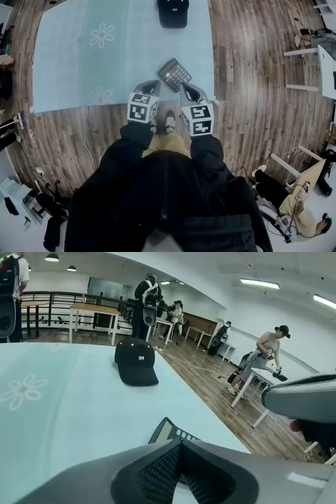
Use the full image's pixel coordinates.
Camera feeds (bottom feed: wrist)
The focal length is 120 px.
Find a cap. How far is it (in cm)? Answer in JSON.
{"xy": [135, 362], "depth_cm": 45.5}
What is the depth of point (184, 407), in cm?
41.2
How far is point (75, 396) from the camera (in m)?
0.27
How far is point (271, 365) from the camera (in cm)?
375.9
